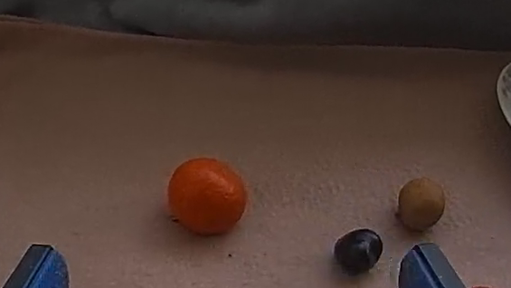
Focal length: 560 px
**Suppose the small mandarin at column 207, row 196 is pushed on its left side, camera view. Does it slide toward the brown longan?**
Yes.

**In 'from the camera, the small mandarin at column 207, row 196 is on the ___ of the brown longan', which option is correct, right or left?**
Left.

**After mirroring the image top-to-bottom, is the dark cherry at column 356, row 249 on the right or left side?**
Right.

